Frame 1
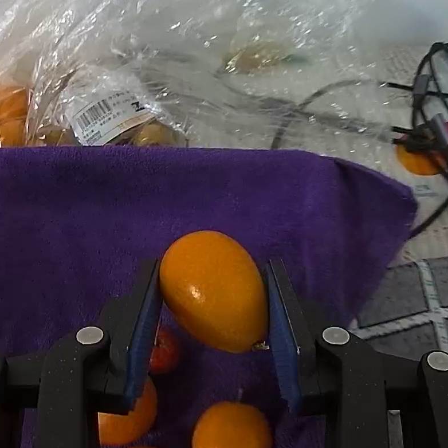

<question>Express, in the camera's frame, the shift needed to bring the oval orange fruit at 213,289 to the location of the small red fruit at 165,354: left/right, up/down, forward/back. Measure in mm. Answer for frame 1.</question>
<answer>Left 20 mm, down 41 mm, forward 35 mm.</answer>
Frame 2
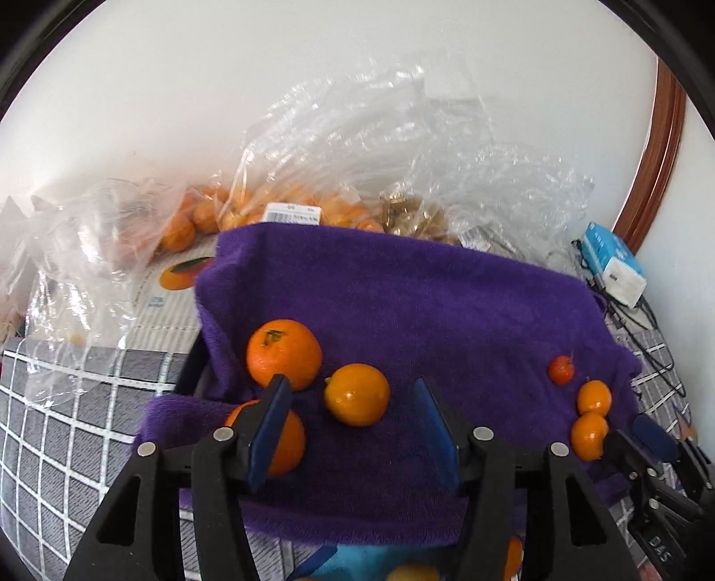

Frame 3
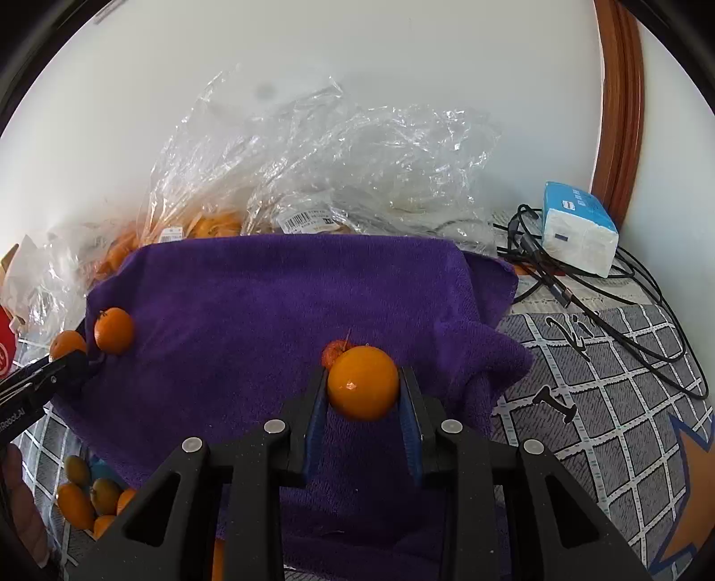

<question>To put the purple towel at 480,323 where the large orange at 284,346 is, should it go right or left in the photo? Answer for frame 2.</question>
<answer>Left.</answer>
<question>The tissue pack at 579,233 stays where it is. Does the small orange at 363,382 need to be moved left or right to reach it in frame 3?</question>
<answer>Right.</answer>
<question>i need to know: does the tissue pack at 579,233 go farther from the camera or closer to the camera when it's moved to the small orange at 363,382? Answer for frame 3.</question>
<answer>Closer.</answer>
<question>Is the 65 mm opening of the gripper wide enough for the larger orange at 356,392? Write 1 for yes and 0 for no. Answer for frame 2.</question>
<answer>1</answer>
